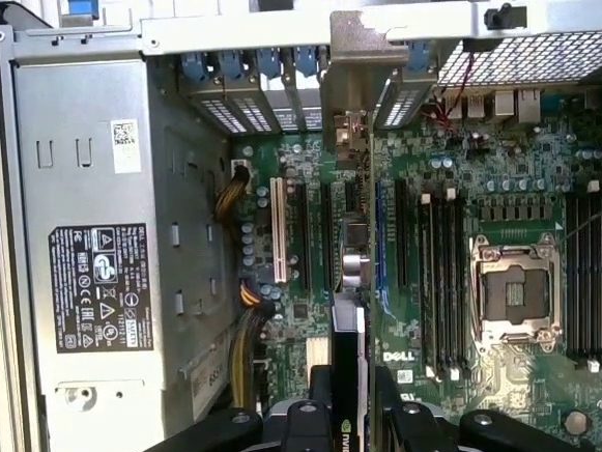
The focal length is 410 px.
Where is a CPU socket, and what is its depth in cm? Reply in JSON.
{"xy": [515, 279], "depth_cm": 34.2}
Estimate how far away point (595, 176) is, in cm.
33.8
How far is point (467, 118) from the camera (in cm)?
32.8
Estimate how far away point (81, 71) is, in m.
0.198
